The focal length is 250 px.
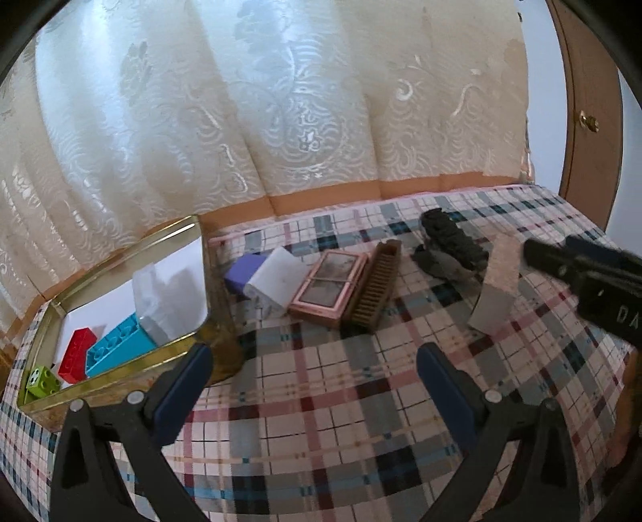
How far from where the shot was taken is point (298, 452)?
11.4 centimetres

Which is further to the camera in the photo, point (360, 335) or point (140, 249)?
point (140, 249)

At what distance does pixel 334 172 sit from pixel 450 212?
160 millimetres

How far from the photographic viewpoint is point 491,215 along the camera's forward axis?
10.26 inches

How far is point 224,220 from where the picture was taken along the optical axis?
1.029 feet

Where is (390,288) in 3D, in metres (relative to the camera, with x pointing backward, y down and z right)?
(-0.183, 0.010, 0.059)

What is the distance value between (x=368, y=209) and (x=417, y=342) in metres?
0.190

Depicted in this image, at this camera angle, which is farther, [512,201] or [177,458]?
[512,201]

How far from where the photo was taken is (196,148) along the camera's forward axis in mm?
236

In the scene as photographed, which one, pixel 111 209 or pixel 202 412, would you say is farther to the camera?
pixel 111 209

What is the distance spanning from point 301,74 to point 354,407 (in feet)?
0.998

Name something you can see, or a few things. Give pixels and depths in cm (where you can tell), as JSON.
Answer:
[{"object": "red brick", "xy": [75, 353]}, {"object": "pink case", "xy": [328, 286], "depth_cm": 19.1}, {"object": "green brick", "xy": [42, 380]}, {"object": "blue brick", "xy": [120, 347], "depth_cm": 12.8}, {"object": "black toy", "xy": [450, 244], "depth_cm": 17.3}, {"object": "brown comb", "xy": [373, 286], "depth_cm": 18.9}]

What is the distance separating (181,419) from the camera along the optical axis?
0.068m

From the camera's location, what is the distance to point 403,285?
0.655 ft

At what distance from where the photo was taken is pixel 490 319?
0.439 feet

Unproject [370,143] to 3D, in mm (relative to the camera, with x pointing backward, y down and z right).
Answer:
(-269, -163, 70)

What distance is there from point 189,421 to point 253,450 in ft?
0.171

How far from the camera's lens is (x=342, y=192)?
1.028 ft
